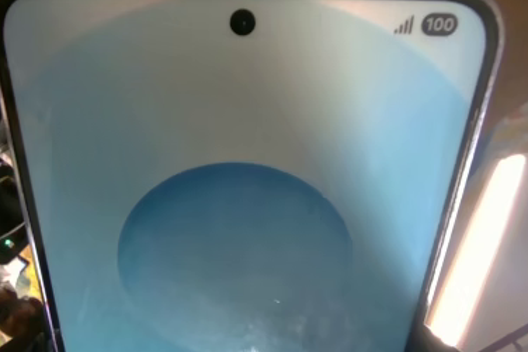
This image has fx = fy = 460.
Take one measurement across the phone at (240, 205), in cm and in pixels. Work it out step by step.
Actual size: about 7.2 cm
Edge pixels: (24, 205), (455, 205)
Size in pixels = 455 - 24 = 431 px
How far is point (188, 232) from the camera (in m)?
0.078
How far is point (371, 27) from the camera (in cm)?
6.4
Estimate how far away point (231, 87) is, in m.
0.068
